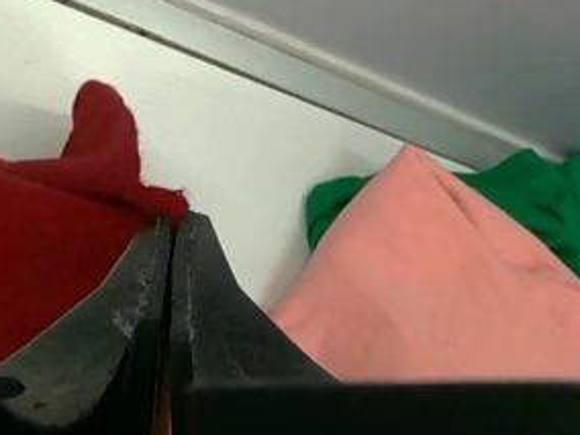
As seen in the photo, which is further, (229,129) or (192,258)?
(229,129)

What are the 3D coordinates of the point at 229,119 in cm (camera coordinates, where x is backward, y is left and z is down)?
(-41.1, 3.1, -5.0)

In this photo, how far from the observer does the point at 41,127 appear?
0.364 meters

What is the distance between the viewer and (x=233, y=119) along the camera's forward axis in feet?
1.353

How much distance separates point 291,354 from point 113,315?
0.077 ft

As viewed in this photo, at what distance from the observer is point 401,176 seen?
0.397 m

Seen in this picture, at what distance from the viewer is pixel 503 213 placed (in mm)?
413

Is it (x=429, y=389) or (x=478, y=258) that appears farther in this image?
(x=478, y=258)

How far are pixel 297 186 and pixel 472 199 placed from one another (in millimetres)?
87

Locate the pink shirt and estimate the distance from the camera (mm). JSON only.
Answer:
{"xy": [450, 286], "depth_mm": 387}

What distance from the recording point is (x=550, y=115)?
47.4 cm

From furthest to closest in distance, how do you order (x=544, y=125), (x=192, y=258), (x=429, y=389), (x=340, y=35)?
1. (x=544, y=125)
2. (x=340, y=35)
3. (x=192, y=258)
4. (x=429, y=389)

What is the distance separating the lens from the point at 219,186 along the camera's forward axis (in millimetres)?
403

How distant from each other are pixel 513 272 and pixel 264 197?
0.124 meters

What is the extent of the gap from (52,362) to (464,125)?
435 mm

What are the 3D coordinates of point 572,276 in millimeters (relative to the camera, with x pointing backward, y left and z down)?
(-408, -135, 27)

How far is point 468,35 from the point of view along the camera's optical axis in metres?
0.407

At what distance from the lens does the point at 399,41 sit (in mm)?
426
